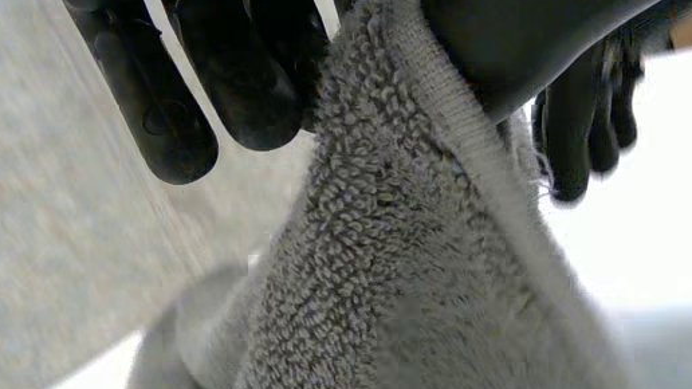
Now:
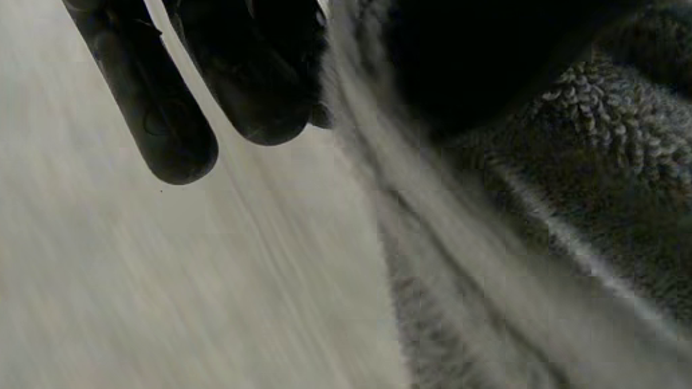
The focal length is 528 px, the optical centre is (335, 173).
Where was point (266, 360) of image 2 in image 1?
[77, 169]
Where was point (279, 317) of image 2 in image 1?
[90, 132]
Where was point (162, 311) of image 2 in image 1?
out of view
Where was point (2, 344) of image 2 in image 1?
out of view
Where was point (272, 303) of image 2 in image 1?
[82, 120]
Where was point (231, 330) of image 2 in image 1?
[40, 142]
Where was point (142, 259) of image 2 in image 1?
out of view
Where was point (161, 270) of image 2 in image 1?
out of view
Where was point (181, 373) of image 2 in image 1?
out of view
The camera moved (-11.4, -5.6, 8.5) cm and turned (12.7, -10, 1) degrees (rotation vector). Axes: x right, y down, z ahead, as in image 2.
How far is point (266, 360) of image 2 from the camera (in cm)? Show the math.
In image 1: (77, 169)
Lens distortion: small
With the camera's turn undone = (77, 169) rotated by (-12.7, 10, -1) degrees = (180, 288)
Shift in x = 180 - 266 = -86 px
Pixels from centre = 180 - 335 = -155 px
Depth = (focal length * move right - pixels from centre * move ahead) / shift = (528 * (-11.4) - (-155) * 8.5) / (-86) = (-6019.2 - (-1317.5)) / (-86) = -4701.7 / (-86) = 54.7 cm
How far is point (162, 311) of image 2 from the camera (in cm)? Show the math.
In image 1: out of view, so can't triangulate
Depth: about 51.4 cm
